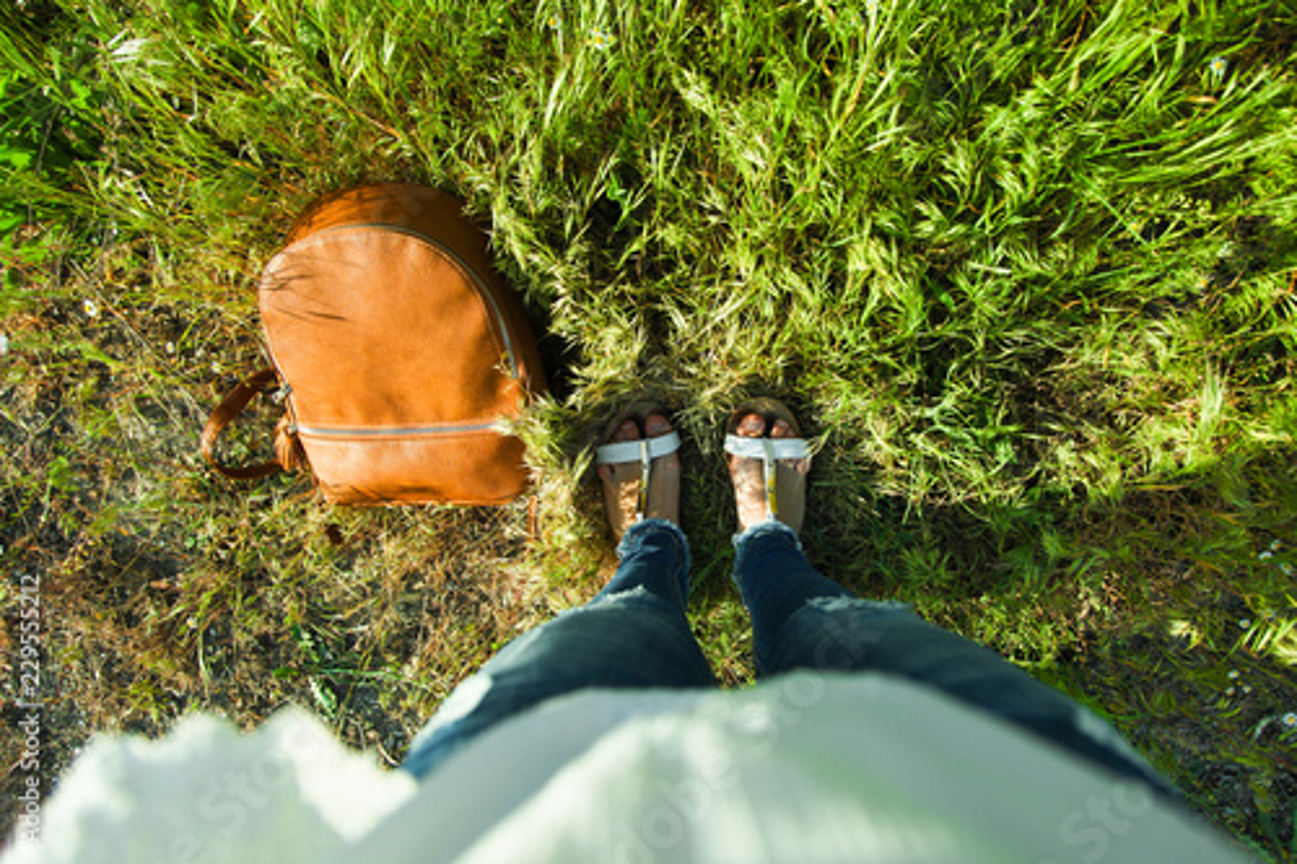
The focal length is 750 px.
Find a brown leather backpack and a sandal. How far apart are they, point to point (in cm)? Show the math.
Brown leather backpack: pixel (392, 354), depth ≈ 75.3 cm
Sandal: pixel (774, 463), depth ≈ 84.5 cm
Difference across the image ≈ 41.3 cm
Depth difference = 84.5 - 75.3 = 9.2 cm
Total distance = √(difference across the image² + depth difference²) = √(41.3² + 9.2²) = 42.3 cm
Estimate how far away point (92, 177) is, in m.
0.86
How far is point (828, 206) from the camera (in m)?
0.73
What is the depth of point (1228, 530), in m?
0.77
